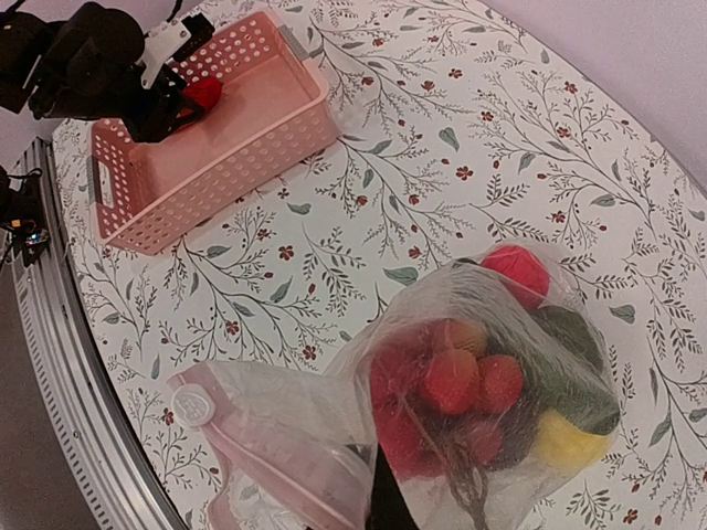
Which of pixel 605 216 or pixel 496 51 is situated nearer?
pixel 605 216

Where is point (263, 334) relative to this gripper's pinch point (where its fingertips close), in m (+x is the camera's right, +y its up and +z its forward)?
(-0.093, -0.019, 0.269)

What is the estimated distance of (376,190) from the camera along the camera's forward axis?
0.382m

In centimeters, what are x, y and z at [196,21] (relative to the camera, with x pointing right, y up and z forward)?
(-16.3, 24.7, 30.8)

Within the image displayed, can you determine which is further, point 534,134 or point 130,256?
point 130,256

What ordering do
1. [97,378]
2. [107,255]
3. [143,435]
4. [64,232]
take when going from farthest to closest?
[64,232], [107,255], [97,378], [143,435]

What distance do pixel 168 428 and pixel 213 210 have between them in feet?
0.825

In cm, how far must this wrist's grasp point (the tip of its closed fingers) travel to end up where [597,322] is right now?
31.0

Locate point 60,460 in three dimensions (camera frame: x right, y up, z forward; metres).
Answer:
(-0.415, -0.279, 0.364)

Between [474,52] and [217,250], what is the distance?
15.63 inches

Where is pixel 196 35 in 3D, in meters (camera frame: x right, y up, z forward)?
(-0.162, 0.230, 0.312)

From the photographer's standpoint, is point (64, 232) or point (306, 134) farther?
point (64, 232)

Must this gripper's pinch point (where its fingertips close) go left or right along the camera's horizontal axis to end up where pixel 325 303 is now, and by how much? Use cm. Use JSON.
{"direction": "left", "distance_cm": 3.0}

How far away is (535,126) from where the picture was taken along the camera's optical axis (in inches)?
14.54

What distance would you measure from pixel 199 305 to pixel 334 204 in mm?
182

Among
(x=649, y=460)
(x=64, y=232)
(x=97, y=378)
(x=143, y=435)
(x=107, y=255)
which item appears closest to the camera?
(x=649, y=460)

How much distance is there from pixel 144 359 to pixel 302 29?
496 millimetres

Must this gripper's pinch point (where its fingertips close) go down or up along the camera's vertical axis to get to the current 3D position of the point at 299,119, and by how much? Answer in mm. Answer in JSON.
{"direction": "up", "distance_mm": 189}

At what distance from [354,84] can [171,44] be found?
0.221m

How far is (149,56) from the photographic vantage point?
12.06 inches

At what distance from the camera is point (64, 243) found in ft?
1.519

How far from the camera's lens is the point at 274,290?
1.222 ft

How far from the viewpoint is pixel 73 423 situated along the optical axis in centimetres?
37.5

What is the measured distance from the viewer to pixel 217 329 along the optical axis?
0.373 m

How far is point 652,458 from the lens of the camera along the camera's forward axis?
9.96 inches

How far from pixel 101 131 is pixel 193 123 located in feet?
0.443

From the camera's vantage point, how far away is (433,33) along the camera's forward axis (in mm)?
432
